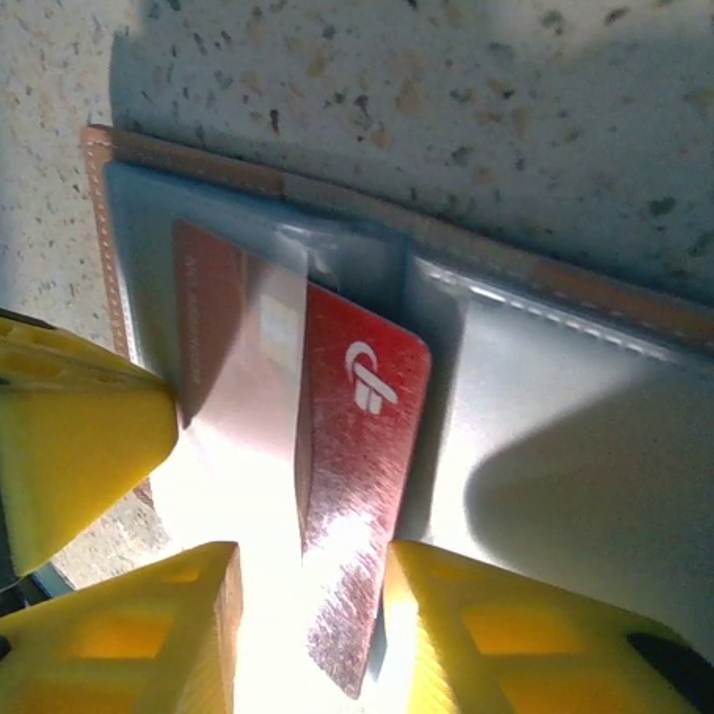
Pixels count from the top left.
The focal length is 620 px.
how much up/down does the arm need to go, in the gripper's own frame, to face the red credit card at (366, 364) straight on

Up 3.2 cm

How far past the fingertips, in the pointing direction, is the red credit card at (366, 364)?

About 0.7 cm

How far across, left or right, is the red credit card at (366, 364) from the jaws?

Right 0.7 cm

